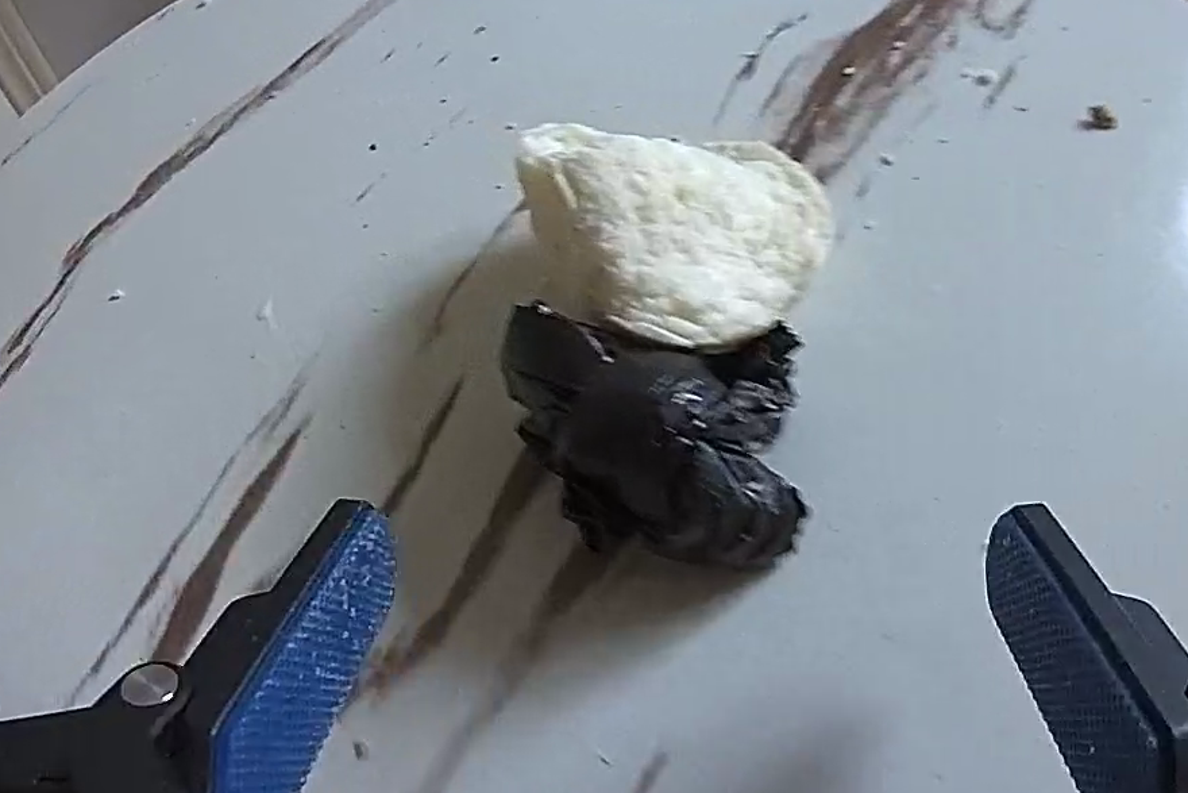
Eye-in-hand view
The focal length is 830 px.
Camera-to-pale crumpled tissue range?
A) 13.9cm
B) 4.1cm
C) 7.6cm
A
Camera-to-crumpled black plastic bag range?
A) 24.4cm
B) 12.2cm
B
Camera-to-table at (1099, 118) range?
A) 8.9cm
B) 19.5cm
B
I'd like to know the width of the pale crumpled tissue.
A) 23.5cm
B) 5.4cm
C) 48.9cm
D) 11.3cm
B
The table at (1099, 118) from the pale crumpled tissue at (681, 239), distance?
A) 12.8cm
B) 50.2cm
C) 25.4cm
A
